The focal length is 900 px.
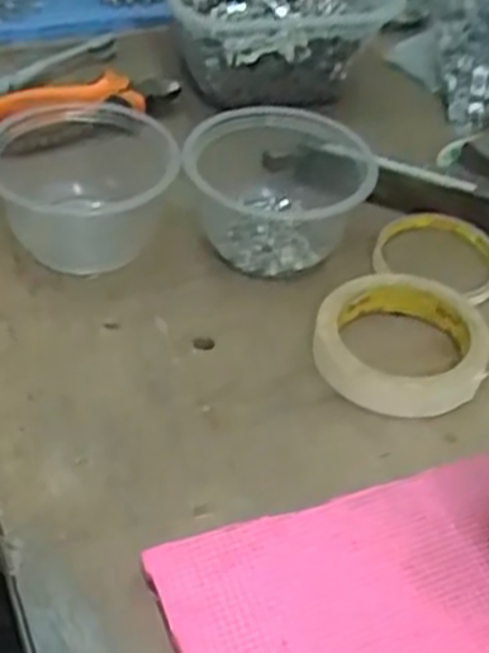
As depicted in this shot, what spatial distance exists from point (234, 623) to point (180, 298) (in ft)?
0.770

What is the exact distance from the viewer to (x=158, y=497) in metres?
0.443

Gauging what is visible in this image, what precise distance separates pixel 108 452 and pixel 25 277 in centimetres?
15.3

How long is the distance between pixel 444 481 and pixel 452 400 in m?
0.060

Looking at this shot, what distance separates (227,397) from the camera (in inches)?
19.65

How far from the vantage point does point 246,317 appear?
550 mm

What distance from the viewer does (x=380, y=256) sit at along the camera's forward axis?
60.8 cm

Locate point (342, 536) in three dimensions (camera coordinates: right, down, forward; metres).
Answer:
(0.047, 0.101, 0.424)

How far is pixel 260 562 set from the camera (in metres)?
0.407

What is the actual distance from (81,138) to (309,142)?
157mm

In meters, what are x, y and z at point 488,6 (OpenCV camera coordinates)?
(0.183, -0.237, 0.720)

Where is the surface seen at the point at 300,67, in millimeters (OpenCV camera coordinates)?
(42, -190, 707)

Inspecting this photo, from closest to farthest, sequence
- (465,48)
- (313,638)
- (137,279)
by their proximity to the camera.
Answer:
(313,638) → (137,279) → (465,48)

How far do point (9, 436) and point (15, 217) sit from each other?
0.142m

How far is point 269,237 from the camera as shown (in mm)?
586

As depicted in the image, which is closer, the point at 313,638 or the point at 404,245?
the point at 313,638

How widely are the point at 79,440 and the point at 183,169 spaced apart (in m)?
0.184

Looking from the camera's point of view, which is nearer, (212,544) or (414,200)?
(212,544)

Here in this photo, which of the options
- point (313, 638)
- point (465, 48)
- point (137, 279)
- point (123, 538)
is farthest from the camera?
point (465, 48)

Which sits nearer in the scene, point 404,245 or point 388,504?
point 388,504

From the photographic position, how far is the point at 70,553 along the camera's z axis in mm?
417

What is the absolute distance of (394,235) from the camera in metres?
0.618

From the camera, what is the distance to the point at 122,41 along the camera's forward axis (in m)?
0.774
